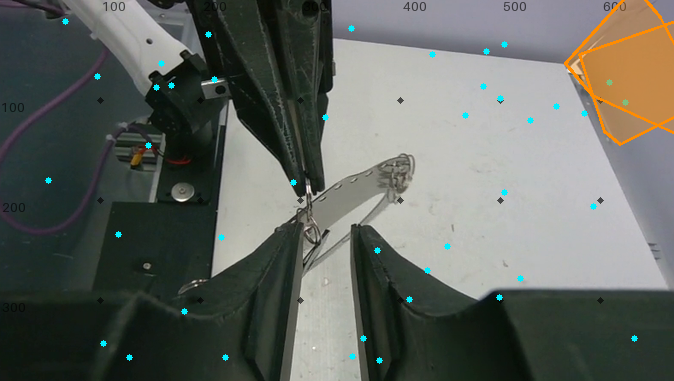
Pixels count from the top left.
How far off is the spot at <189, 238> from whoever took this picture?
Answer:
18.9 in
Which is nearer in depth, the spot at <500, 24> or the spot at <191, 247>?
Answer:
The spot at <191, 247>
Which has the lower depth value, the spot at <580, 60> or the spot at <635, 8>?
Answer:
The spot at <635, 8>
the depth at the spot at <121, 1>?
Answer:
15.5 in
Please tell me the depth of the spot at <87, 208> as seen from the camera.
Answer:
18.7 in
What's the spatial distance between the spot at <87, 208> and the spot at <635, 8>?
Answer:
39.4 in
